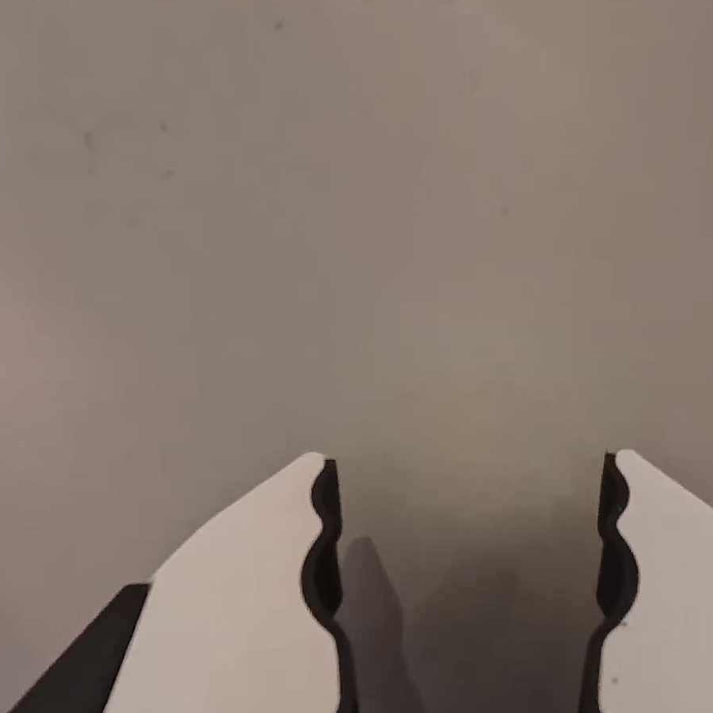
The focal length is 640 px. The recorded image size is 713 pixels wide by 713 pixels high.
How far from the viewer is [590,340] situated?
0.553 ft

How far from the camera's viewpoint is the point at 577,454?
153 millimetres

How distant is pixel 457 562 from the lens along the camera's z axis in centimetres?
14.8

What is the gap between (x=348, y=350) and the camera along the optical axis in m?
0.188

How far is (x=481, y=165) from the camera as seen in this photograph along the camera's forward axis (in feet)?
0.684

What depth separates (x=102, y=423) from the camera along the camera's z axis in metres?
0.199

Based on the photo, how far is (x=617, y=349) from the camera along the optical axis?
0.165m

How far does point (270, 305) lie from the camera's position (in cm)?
20.4

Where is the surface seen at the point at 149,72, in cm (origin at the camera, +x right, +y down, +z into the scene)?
(-6.6, -9.2, 27.0)

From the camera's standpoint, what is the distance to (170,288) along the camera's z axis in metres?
0.218
